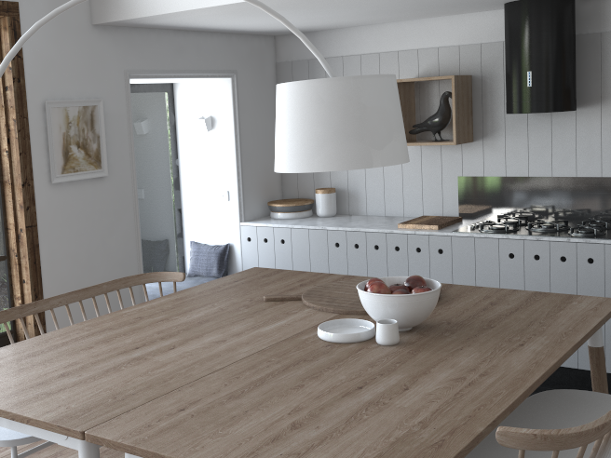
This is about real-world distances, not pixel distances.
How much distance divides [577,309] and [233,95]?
3.43 m

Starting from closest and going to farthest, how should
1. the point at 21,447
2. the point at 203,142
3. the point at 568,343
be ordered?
the point at 568,343 → the point at 21,447 → the point at 203,142

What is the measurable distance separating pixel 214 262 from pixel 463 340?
11.4 ft

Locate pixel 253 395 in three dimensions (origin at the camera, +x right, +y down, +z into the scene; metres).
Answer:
(-0.15, 0.50, 2.48)

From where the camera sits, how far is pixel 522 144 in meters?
5.48

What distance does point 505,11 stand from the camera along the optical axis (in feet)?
16.6

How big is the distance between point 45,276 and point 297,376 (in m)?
2.51

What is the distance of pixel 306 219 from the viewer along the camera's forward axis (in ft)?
20.2

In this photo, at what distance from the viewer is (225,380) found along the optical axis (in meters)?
2.62

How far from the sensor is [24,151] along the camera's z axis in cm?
449

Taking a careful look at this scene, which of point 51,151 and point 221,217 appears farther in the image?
point 221,217

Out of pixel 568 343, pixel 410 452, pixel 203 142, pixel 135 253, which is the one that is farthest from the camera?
pixel 203 142

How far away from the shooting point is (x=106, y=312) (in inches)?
200

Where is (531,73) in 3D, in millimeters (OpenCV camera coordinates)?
(1343, -934, 4956)

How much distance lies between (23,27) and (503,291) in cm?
290

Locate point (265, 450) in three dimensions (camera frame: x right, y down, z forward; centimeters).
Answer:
(-10, 55, 209)

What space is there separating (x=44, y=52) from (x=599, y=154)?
342 centimetres

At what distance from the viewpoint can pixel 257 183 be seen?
632 centimetres

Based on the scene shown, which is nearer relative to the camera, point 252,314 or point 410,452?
point 410,452

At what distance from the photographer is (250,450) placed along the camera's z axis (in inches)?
82.2

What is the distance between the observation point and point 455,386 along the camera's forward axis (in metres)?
2.48

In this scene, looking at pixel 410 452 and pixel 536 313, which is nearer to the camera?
pixel 410 452

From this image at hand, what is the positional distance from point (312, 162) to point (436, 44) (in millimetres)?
3432
